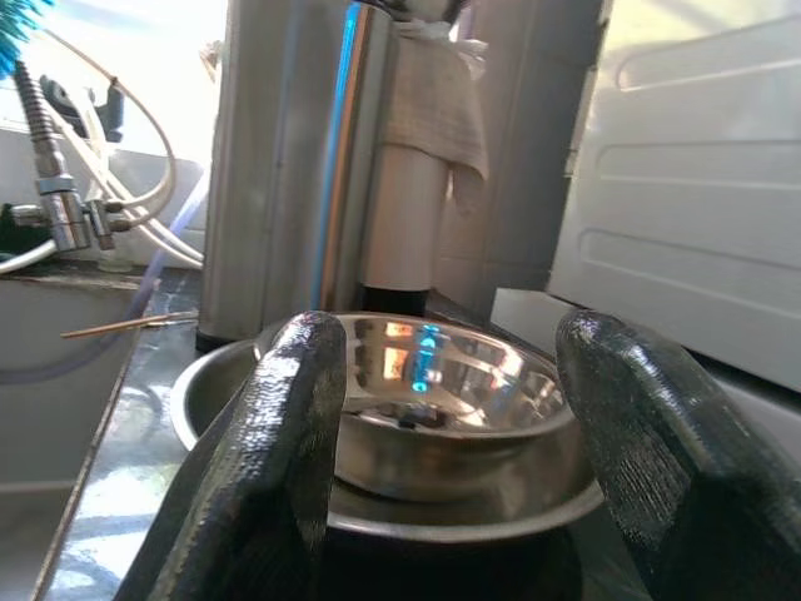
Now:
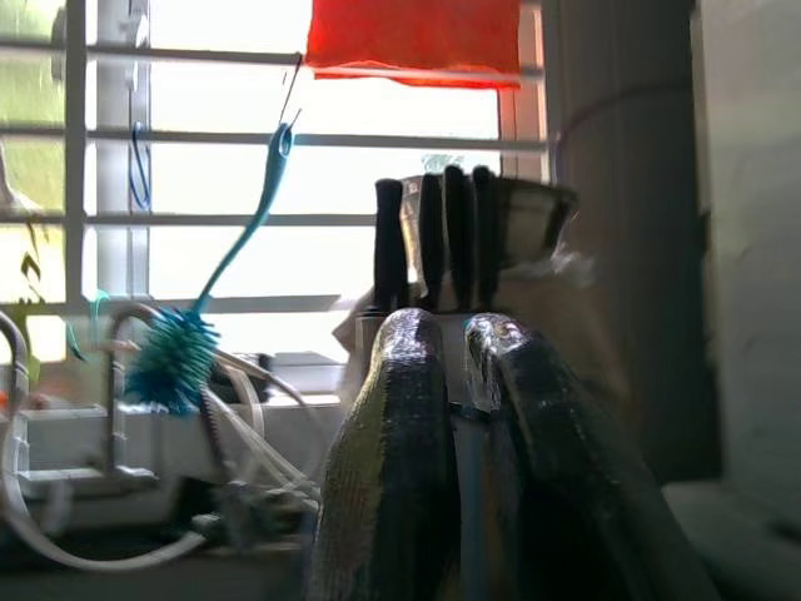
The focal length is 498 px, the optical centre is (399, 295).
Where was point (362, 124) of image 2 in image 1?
out of view
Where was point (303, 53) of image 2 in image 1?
out of view
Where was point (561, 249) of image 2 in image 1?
[460, 27]
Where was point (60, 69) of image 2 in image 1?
out of view
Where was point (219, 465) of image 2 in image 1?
[46, 156]
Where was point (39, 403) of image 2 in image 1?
out of view
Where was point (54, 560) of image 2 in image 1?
out of view
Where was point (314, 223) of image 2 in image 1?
out of view
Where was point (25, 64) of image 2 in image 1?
out of view
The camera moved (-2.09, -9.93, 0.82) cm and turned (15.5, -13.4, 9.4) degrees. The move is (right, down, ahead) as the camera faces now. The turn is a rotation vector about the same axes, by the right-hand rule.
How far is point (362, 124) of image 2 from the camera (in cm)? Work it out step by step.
Match in image 1: out of view, so can't triangulate
Estimated depth ≈ 66.7 cm
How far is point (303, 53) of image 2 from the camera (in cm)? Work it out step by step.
Match in image 1: out of view, so can't triangulate
Estimated depth ≈ 64.1 cm
